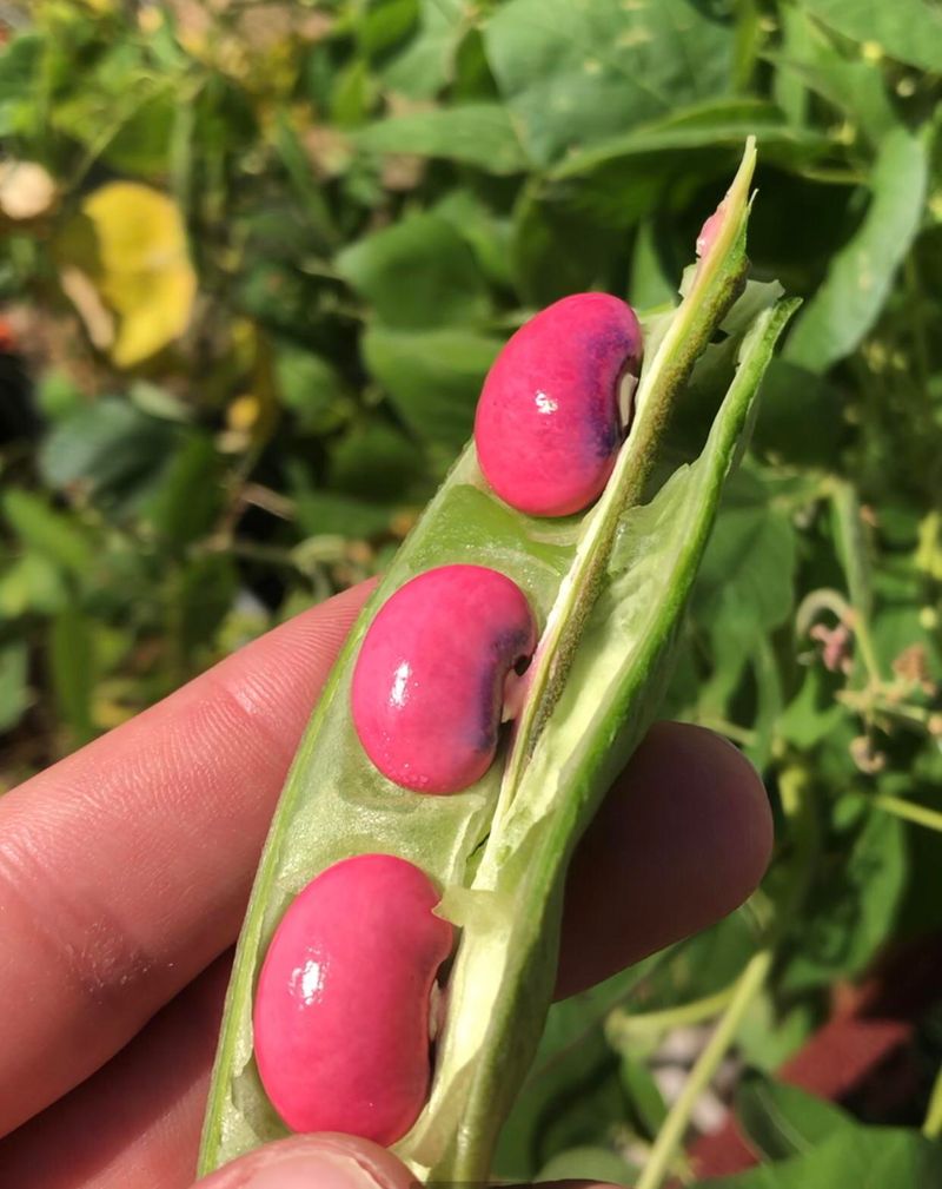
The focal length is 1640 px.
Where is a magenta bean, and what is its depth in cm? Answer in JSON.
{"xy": [353, 1001], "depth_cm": 12.2}
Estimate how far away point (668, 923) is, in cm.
17.4
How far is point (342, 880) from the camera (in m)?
0.129
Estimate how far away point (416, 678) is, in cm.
13.1
